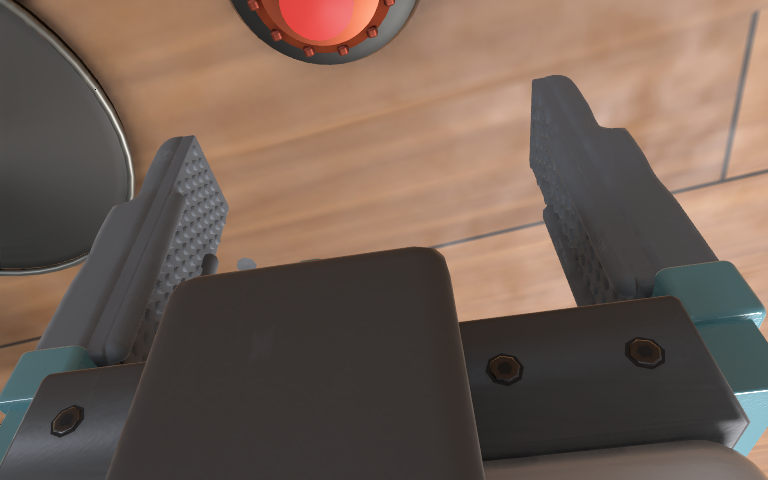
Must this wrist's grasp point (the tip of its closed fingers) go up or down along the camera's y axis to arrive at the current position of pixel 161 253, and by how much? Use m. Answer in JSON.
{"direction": "down", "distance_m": 0.030}

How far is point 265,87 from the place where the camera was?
0.356 meters

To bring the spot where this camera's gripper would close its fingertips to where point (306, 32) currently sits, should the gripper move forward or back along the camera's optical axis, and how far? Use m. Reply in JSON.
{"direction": "forward", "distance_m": 0.093}

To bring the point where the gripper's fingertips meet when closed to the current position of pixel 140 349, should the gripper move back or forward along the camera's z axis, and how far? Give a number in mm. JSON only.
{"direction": "back", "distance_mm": 49}

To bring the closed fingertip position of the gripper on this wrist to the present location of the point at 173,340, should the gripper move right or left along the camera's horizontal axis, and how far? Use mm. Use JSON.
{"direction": "left", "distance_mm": 16}

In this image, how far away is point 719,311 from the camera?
0.260 ft

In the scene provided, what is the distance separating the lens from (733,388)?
2.85 inches

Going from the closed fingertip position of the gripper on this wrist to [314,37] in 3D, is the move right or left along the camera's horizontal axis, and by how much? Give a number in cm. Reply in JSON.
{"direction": "left", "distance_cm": 2.8}

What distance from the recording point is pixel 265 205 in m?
0.425

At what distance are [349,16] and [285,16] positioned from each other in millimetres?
30

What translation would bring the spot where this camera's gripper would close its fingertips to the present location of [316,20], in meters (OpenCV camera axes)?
(-0.026, -0.074, 0.087)

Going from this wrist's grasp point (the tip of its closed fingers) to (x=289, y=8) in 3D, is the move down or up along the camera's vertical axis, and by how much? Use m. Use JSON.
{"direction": "up", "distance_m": 0.079}

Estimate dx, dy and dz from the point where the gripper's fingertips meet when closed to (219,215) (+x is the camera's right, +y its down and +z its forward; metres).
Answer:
(-0.045, 0.020, 0.004)

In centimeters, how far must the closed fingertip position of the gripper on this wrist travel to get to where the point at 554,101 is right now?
5.4

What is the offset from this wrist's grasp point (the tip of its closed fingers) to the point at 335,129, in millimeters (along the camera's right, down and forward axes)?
(-30, -53, 224)

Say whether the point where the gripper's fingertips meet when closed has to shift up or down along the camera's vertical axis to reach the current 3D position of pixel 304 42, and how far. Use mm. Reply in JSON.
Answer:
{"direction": "up", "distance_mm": 78}

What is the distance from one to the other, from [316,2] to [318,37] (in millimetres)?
17

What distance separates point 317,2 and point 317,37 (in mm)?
17

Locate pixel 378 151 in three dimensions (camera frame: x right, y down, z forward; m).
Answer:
(-0.004, -0.066, 0.394)

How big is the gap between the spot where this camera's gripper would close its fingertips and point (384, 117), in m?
0.227
